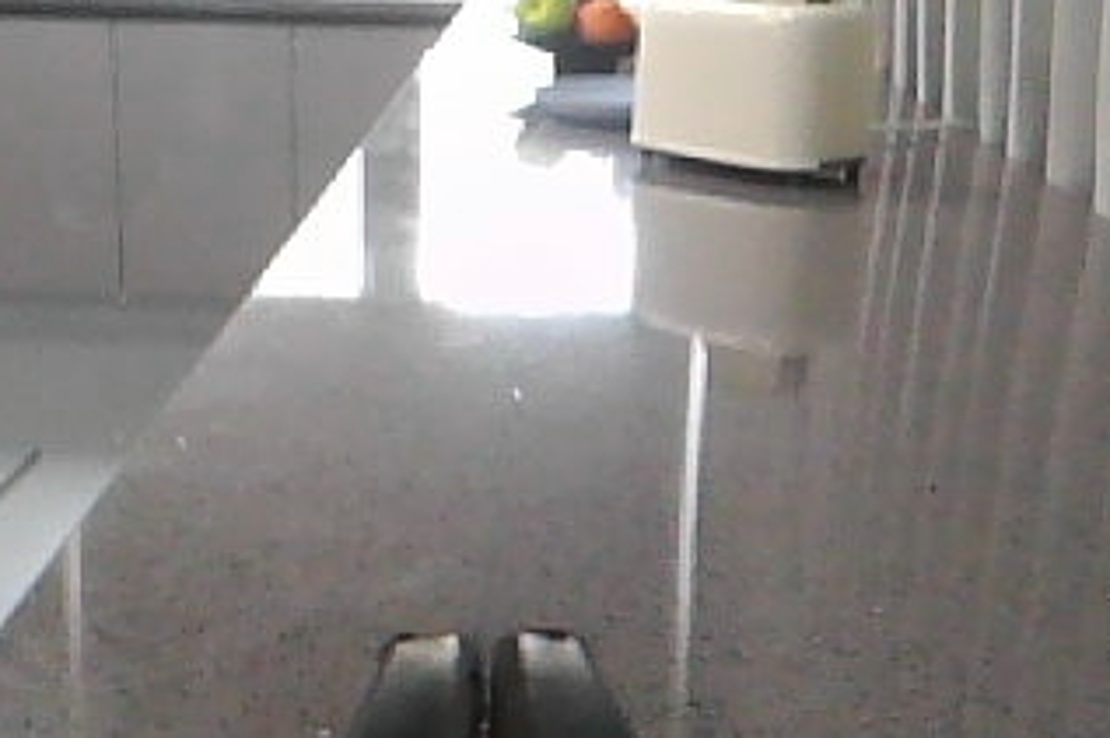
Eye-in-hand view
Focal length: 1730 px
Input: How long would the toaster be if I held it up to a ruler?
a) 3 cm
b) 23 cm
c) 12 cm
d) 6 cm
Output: b) 23 cm
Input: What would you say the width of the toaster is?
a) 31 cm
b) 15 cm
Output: b) 15 cm
